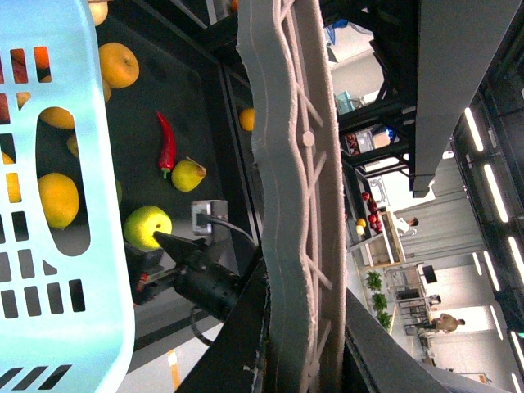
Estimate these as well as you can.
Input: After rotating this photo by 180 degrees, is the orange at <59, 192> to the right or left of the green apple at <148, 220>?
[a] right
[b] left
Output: a
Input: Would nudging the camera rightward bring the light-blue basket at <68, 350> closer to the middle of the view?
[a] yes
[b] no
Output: b
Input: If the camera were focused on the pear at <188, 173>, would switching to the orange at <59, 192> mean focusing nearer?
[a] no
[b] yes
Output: b
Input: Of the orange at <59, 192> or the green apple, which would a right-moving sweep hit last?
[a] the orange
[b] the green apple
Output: b
